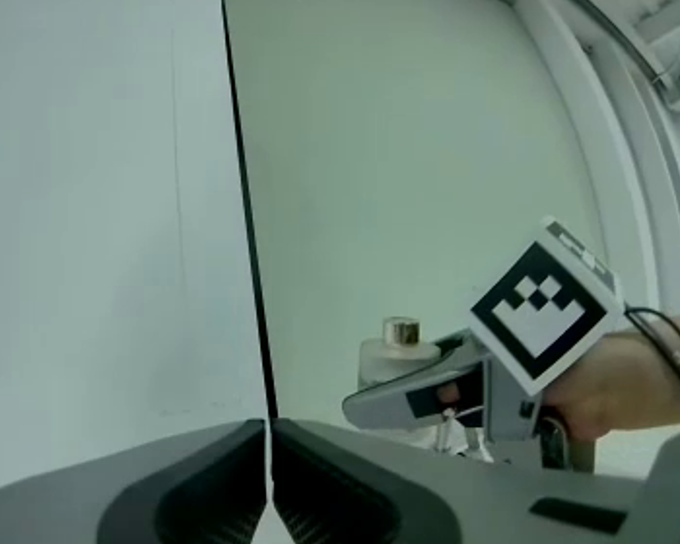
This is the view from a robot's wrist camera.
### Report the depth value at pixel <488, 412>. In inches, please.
approx. 6.5 inches

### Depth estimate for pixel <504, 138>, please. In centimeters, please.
approx. 94.2 centimeters

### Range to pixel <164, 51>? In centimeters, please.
approx. 38.0 centimeters

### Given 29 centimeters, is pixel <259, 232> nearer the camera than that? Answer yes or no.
no

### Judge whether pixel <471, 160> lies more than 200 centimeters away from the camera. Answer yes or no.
no

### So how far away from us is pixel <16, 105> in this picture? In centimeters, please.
approx. 26.8 centimeters

